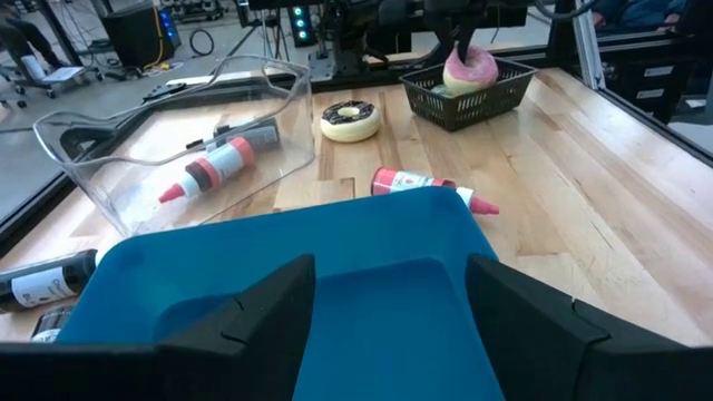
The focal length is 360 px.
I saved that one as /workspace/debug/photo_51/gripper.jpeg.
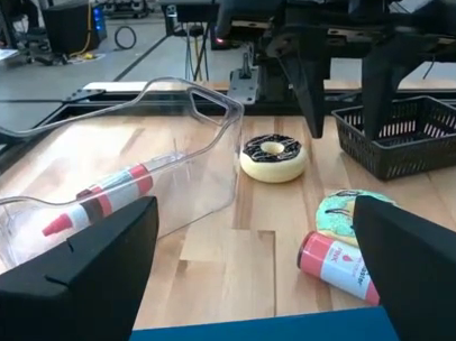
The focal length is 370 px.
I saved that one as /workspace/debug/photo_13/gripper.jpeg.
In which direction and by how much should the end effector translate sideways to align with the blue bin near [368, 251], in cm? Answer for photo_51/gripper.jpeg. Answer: left: 0.4 cm
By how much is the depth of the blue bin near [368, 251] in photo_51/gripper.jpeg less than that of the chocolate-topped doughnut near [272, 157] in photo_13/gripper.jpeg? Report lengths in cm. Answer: 13.6 cm
